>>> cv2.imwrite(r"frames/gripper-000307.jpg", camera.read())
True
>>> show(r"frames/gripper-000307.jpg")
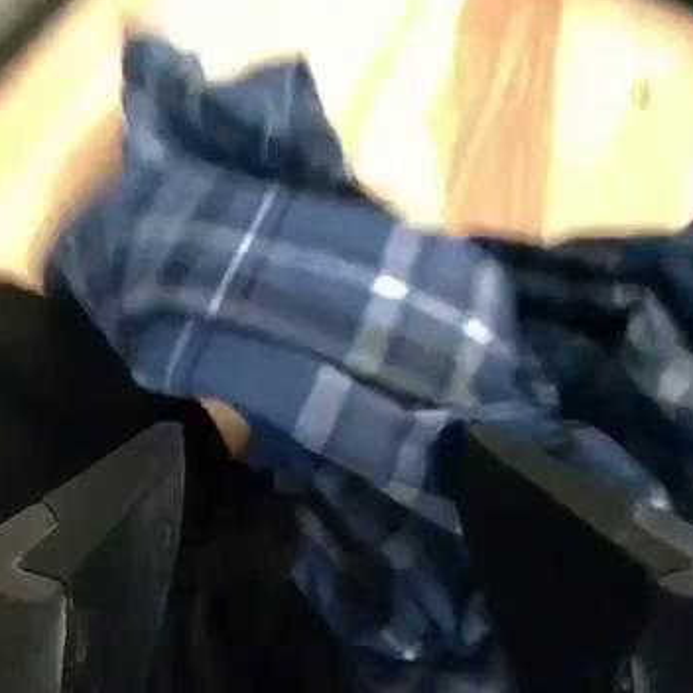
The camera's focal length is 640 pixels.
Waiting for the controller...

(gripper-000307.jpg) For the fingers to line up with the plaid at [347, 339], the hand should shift 5 mm right.
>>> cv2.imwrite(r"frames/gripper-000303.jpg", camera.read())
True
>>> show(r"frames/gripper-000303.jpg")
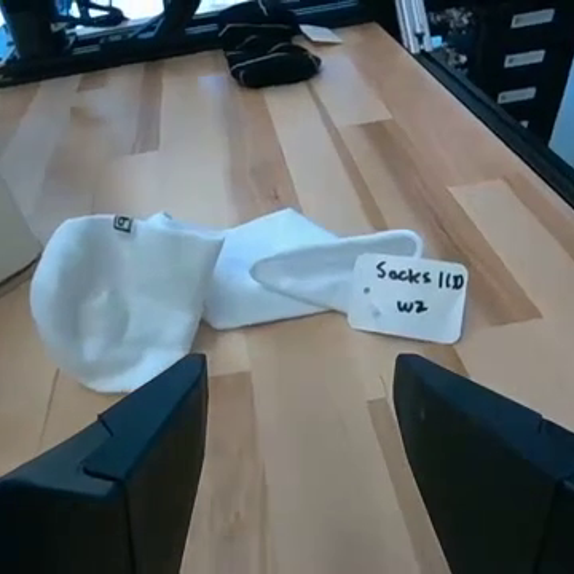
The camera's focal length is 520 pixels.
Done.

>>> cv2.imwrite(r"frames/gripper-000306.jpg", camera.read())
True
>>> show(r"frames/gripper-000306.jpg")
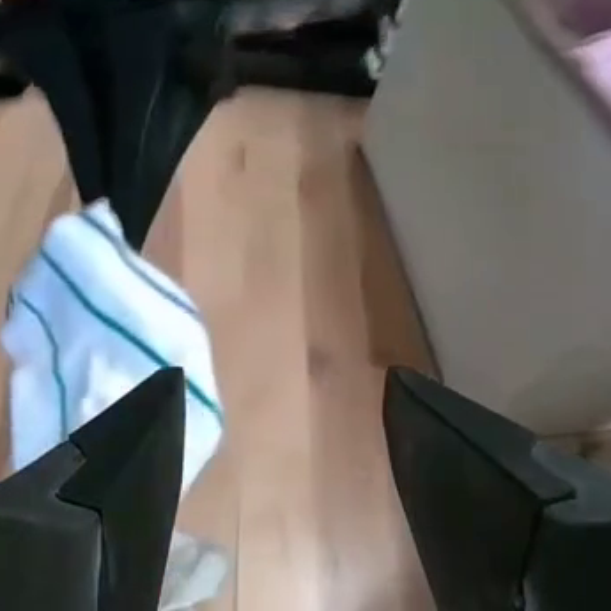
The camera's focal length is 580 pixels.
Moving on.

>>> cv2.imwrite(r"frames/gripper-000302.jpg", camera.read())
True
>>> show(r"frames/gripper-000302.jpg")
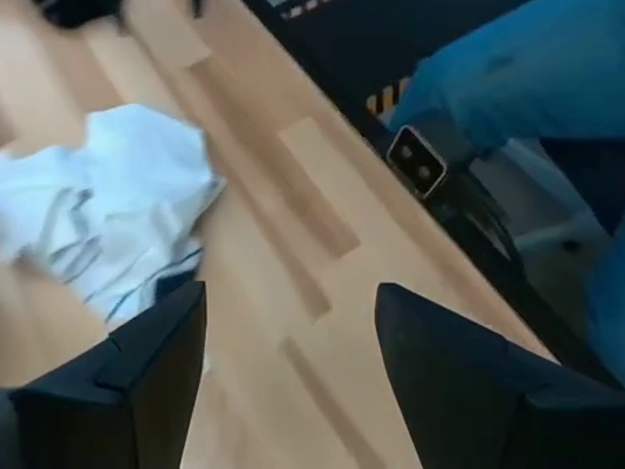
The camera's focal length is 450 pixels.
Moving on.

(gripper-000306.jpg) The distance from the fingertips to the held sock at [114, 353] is 66 mm.
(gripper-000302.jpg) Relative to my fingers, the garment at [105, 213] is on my left.
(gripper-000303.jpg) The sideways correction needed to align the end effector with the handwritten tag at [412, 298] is 58 mm right.
